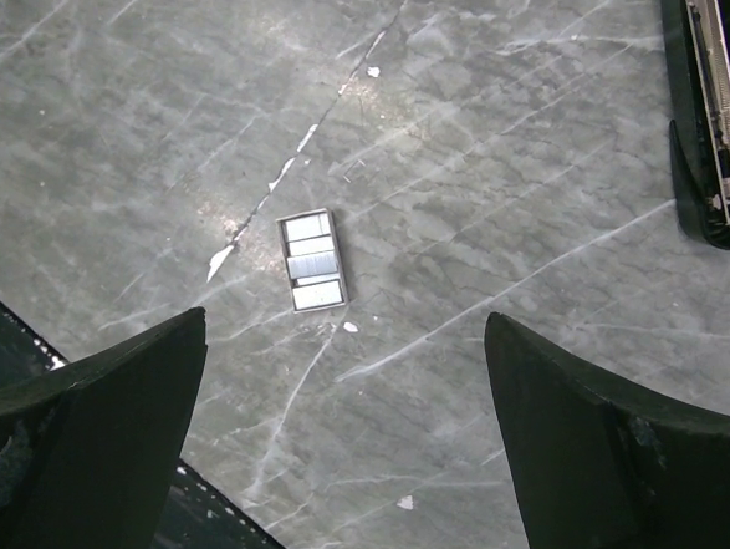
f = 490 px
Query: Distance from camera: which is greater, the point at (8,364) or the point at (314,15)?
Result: the point at (8,364)
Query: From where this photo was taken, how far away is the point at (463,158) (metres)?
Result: 0.26 meters
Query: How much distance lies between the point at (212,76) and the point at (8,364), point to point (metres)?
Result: 0.23 meters
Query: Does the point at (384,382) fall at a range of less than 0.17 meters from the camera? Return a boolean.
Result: false
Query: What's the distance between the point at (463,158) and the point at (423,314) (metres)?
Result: 0.09 meters
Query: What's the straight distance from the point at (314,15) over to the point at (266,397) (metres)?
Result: 0.22 meters
